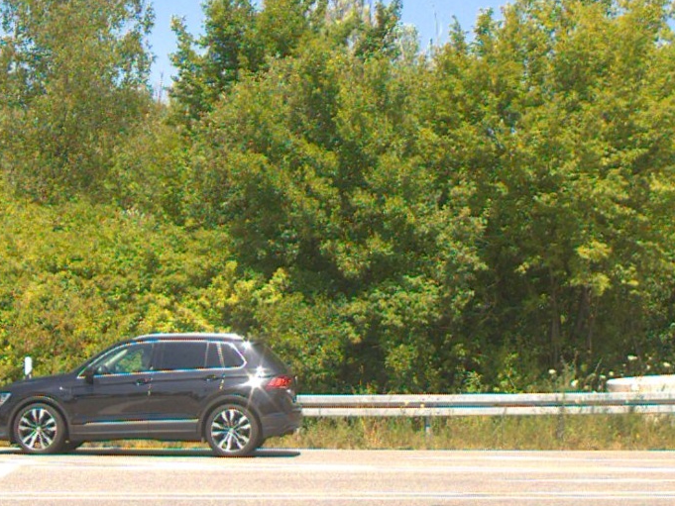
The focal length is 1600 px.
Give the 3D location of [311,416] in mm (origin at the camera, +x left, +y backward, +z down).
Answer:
(356, -21813, 2122)

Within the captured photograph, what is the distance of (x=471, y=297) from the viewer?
28.2m

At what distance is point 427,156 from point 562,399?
498cm

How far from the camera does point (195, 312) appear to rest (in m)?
26.7

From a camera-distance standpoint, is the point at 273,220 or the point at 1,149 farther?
the point at 1,149

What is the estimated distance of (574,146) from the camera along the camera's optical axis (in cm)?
2773

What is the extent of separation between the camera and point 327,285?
27.5 meters

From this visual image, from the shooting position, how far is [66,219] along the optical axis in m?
33.7

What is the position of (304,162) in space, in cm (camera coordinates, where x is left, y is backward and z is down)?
(57, -2764, -148)

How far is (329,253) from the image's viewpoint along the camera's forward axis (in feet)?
87.7

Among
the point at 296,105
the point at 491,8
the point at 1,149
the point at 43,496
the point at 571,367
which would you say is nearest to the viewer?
the point at 43,496

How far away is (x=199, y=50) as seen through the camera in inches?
1291

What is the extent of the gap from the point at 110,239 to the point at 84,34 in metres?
9.60

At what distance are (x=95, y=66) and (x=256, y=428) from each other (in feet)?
53.1

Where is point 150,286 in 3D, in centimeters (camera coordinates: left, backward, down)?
(353, -3000, 61)

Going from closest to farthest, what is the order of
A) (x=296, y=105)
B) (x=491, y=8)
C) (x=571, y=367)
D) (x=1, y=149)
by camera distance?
(x=571, y=367)
(x=296, y=105)
(x=491, y=8)
(x=1, y=149)

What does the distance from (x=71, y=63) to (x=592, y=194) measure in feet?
46.9

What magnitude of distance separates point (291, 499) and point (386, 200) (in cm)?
1379

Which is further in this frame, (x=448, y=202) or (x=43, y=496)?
(x=448, y=202)

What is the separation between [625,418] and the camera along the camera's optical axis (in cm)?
2504

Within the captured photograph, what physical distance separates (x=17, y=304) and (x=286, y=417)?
888cm

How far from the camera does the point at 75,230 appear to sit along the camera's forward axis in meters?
33.8

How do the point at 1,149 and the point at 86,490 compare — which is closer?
the point at 86,490
